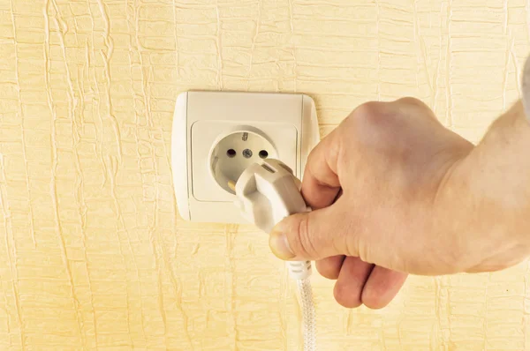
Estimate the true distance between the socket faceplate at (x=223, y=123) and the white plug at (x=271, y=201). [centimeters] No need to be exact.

I get 7cm.

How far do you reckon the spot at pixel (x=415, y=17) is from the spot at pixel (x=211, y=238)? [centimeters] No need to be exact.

That's roughly 18cm.

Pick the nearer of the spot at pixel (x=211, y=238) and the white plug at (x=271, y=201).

That's the white plug at (x=271, y=201).

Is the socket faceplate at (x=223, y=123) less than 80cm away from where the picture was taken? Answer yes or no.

yes

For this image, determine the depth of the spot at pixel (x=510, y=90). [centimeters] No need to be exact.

The camera is 49cm from the spot at pixel (x=510, y=90).

